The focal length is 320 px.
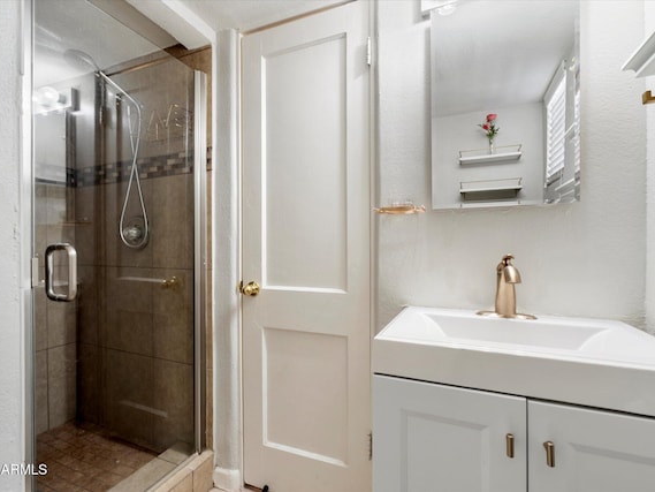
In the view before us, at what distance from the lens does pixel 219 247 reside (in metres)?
1.53

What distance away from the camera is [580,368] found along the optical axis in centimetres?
60

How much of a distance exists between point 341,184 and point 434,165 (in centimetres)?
37

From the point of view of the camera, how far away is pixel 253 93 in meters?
1.47

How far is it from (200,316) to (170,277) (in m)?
0.23

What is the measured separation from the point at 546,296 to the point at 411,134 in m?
0.71

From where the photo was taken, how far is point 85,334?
44.6 inches

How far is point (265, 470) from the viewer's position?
1433 mm

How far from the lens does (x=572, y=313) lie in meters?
0.99

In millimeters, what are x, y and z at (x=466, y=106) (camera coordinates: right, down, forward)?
(475, -474, 1097)

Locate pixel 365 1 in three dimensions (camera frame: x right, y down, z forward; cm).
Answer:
(15, -95, 126)

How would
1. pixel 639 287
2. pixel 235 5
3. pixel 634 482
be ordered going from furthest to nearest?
pixel 235 5
pixel 639 287
pixel 634 482

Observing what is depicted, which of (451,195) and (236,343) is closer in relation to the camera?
(451,195)

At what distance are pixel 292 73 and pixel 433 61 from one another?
59cm

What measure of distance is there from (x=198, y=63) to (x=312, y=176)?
803 mm

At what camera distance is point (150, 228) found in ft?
4.48

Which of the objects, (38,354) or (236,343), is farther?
(236,343)

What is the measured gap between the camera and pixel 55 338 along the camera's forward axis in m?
1.03

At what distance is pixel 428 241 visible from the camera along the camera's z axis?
3.78 feet

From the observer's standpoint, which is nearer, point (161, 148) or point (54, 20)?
point (54, 20)

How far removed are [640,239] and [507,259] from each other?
0.36 m

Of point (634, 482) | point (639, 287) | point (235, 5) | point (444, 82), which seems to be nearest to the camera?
point (634, 482)

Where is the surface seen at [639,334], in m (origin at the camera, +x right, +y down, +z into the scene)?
(0.79, 0.22, 0.81)
